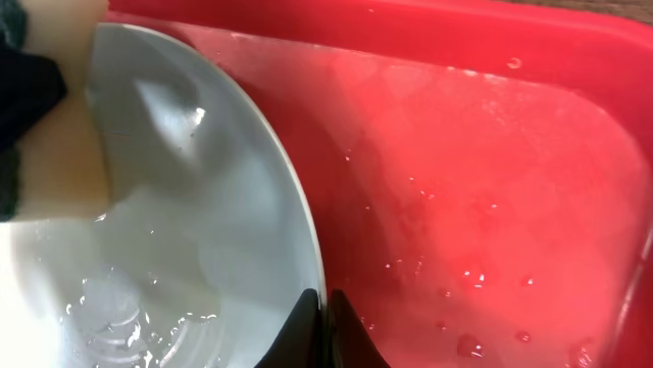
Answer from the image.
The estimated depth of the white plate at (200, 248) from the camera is 11.8 centimeters.
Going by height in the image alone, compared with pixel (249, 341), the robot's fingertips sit higher.
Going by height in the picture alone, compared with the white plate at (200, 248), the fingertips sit lower.
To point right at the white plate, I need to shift 4.4 centimeters left and 0.1 centimeters up.
